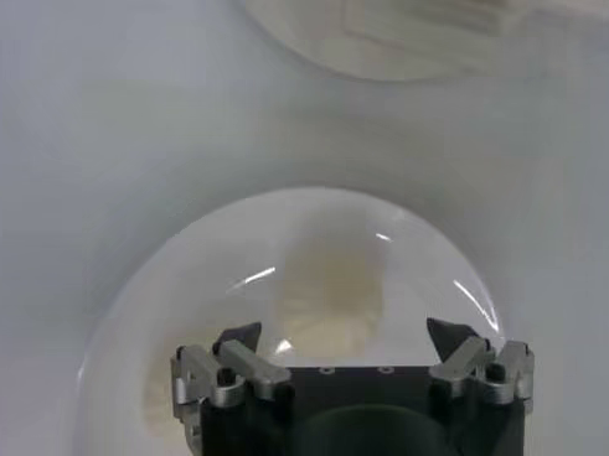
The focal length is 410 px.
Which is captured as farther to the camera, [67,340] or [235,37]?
[235,37]

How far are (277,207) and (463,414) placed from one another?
0.18 metres

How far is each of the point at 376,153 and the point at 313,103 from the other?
6.1 cm

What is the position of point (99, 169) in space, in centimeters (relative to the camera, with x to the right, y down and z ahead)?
(-13.7, -3.9, 28.2)

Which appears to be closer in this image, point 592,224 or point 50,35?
point 50,35

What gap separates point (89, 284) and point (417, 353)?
23.8 centimetres

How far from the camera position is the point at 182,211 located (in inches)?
11.40

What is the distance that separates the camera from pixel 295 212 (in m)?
0.29

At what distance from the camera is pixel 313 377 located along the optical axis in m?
0.15

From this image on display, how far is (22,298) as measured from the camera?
26.9 cm

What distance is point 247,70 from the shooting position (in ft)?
0.99

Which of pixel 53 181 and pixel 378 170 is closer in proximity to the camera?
pixel 53 181

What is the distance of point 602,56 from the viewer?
1.184ft

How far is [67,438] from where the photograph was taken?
26.9 cm

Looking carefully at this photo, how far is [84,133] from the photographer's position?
0.28m

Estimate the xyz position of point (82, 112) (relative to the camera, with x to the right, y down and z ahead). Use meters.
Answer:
(-0.148, -0.077, 0.282)

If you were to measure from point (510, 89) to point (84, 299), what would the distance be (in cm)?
36.8

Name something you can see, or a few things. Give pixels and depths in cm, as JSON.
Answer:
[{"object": "plate", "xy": [177, 285], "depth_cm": 27.2}]
